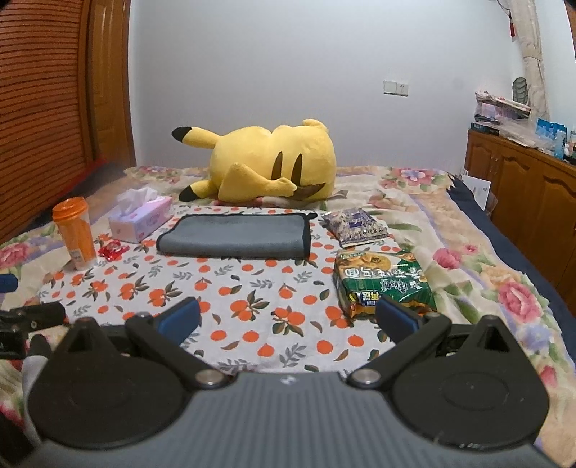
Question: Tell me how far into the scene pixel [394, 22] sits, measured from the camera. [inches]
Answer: 49.3

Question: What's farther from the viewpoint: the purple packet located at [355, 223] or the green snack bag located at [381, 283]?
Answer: purple packet

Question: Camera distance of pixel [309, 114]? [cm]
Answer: 164.0

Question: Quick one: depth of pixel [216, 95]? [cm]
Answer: 162.4

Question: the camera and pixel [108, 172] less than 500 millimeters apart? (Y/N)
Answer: N

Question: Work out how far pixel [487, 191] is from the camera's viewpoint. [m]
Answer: 1.298

